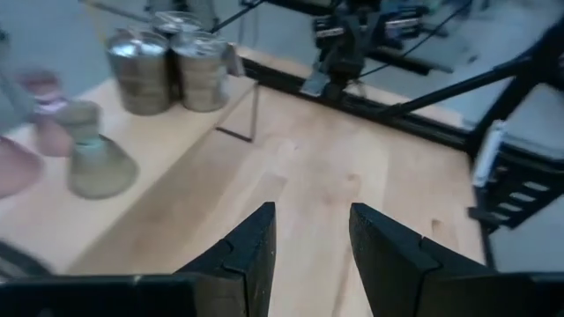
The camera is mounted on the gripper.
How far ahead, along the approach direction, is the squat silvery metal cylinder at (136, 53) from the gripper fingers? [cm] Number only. 28.7
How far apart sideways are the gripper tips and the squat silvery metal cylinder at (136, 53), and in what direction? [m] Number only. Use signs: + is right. -0.199
